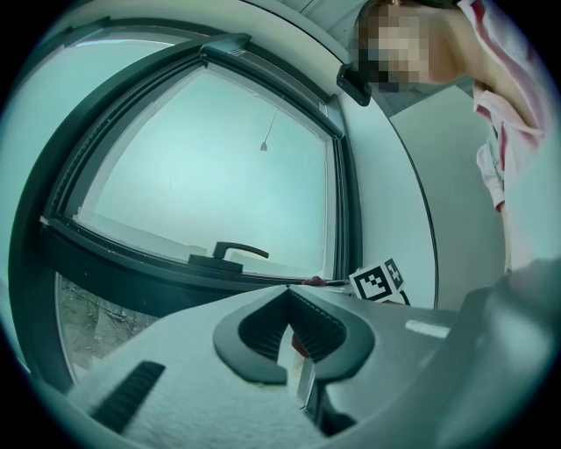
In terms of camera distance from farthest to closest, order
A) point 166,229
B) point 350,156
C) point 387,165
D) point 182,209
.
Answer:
point 350,156 → point 387,165 → point 182,209 → point 166,229

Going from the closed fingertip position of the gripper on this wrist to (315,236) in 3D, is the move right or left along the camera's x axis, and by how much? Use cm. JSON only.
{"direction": "right", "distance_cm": 11.6}

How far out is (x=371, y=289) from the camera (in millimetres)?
184

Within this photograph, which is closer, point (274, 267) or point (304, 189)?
point (274, 267)

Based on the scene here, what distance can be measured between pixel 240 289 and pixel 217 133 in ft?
1.462

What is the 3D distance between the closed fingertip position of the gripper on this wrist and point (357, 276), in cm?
16.2

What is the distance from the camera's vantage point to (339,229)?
1.620 ft

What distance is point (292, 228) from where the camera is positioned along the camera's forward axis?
17.41 inches

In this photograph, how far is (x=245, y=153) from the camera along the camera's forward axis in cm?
39.4

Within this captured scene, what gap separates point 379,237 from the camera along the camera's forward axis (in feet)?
1.439

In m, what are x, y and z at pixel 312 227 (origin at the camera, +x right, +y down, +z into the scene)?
(0.113, 0.020, 0.501)

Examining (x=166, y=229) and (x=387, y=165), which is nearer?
(x=166, y=229)

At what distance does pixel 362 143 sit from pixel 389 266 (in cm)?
69.3

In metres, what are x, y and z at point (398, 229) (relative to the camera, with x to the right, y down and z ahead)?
(0.418, 0.026, 0.392)

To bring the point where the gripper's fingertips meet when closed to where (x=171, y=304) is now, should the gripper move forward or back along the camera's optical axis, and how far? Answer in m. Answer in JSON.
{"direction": "forward", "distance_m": 0.061}

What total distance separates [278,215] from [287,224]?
45mm

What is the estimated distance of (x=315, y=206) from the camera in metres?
0.532

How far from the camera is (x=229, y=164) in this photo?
35.7cm

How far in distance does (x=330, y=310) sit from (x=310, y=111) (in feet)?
2.495

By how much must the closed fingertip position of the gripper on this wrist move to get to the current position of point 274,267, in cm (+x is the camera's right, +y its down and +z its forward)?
(-3.2, 8.1, 26.7)

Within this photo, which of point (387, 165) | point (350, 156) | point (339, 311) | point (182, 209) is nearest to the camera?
point (339, 311)

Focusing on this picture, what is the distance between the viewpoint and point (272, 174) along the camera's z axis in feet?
1.434

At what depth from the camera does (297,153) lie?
537 mm

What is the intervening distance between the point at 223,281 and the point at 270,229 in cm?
20.8

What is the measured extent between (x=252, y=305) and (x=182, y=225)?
28.8cm

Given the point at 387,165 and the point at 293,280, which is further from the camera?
the point at 387,165

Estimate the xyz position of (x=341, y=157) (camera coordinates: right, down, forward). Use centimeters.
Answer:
(29.5, -32.8, 60.1)
